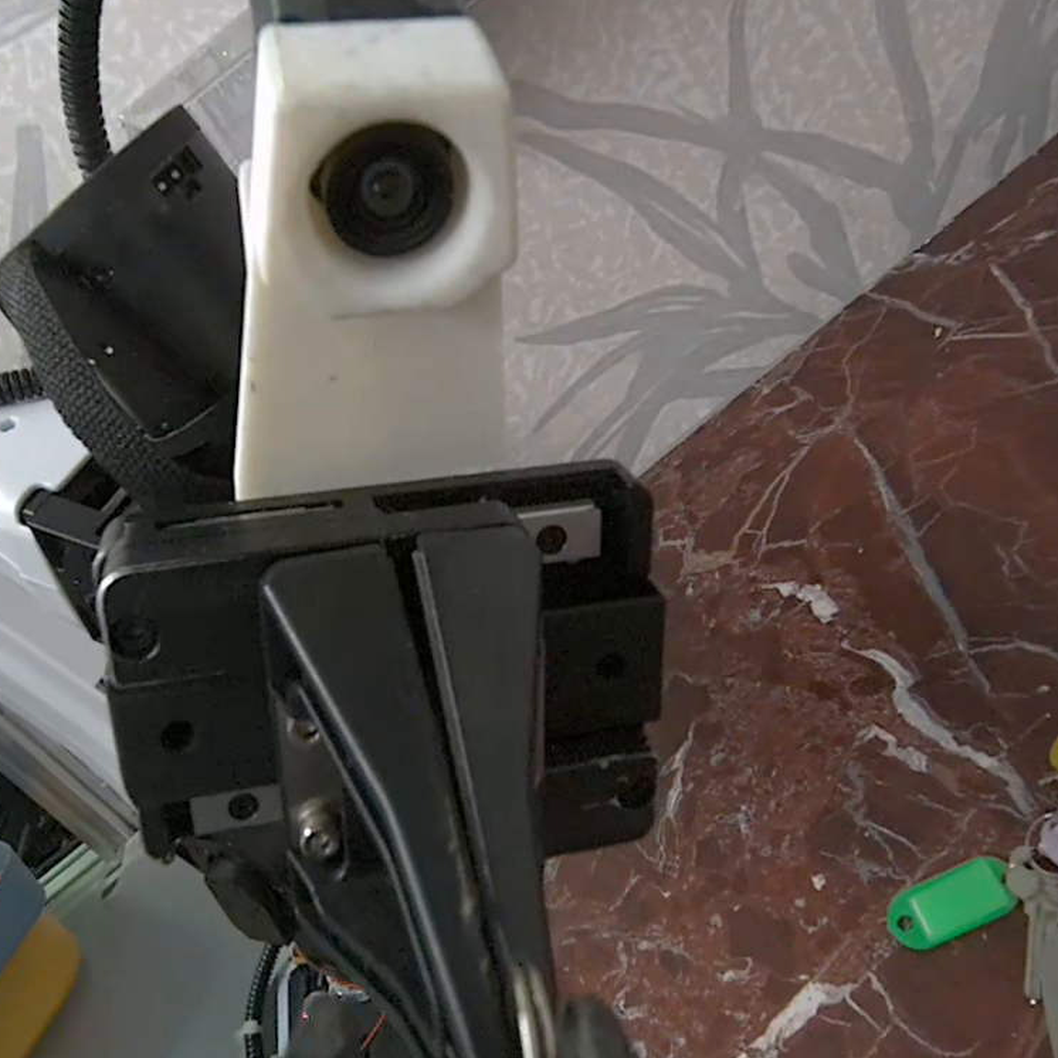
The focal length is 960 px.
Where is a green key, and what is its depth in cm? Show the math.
Location: (965, 898)
Endpoints: (891, 931), (1004, 881)
Apparent span = sqrt((1004 - 891)^2 + (931 - 881)^2) = 124 px
Real span ≈ 4.4 cm
Distance from the camera = focal length * real span / apparent span = 960 * 4.4 / 124 = 34.1 cm
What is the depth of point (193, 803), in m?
0.18
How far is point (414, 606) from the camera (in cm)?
15.3
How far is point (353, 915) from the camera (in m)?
0.15
